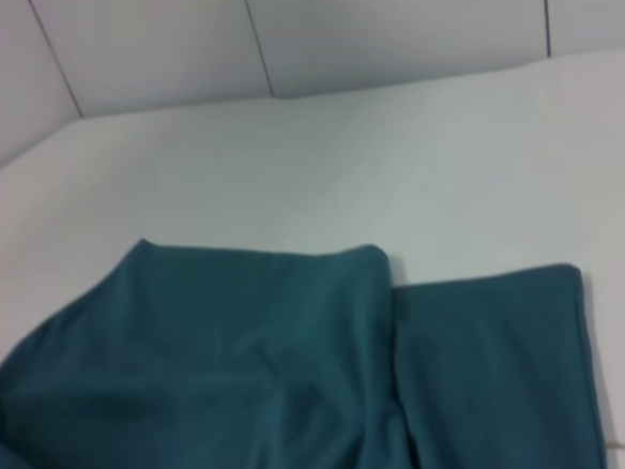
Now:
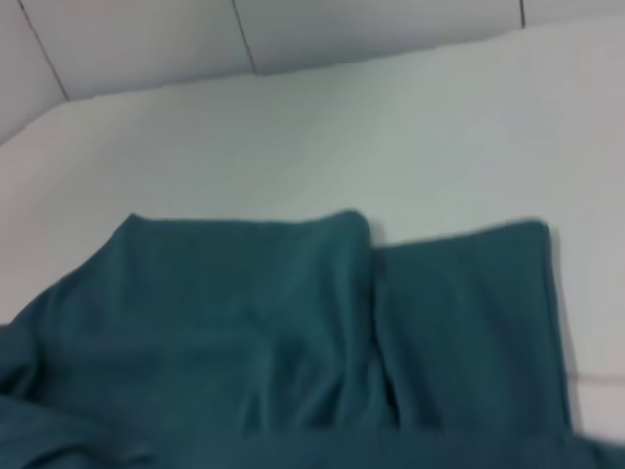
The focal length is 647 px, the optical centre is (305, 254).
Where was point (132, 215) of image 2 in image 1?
[141, 241]
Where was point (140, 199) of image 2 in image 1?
[150, 224]
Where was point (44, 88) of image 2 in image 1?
[57, 104]
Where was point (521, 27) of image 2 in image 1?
[547, 56]
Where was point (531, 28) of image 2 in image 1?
[557, 57]
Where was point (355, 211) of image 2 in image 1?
[375, 246]
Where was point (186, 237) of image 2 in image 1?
[197, 266]
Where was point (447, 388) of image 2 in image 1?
[475, 449]
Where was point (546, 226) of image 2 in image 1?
[578, 270]
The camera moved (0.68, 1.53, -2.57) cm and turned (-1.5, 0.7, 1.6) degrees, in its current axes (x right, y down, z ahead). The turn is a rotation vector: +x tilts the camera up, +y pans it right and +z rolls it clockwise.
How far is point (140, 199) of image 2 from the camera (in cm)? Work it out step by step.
Match in image 1: (150, 224)
Lens distortion: small
Without the rotation = (150, 224) rotated by (1.5, -0.7, -1.6) degrees = (140, 211)
Parallax in y = 211 − 199 = 12 px
Pixels from centre = 211 − 254 = -43 px
Depth = (focal length × move down − pixels from centre × move ahead) / parallax = (647 × 1.53 − (-43) × (-2.57)) / 12 = (989.91 − 110.51) / 12 = 879.4 / 12 = 73.3 cm
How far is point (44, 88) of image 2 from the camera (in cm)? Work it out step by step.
Match in image 1: (57, 104)
Lens distortion: small
Without the rotation = (57, 104) rotated by (1.5, -0.7, -1.6) degrees = (42, 92)
Parallax in y = 92 − 88 = 4 px, too small to triangulate
Depth ≈ 112.4 cm
